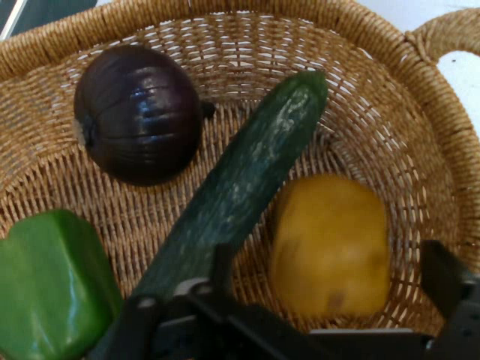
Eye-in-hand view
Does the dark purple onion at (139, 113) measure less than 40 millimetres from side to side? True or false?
false
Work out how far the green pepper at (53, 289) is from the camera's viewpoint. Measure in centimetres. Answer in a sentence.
Looking through the camera, the green pepper at (53, 289) is about 23.7 centimetres away.
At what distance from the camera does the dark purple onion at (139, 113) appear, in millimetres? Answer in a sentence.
The dark purple onion at (139, 113) lies at roughly 240 millimetres from the camera.
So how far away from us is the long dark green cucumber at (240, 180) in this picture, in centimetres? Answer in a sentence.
The long dark green cucumber at (240, 180) appears at a camera distance of 25.2 centimetres.
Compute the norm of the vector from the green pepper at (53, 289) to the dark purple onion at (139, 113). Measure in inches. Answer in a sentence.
The 3D distance between the green pepper at (53, 289) and the dark purple onion at (139, 113) comes to 4.0 inches.
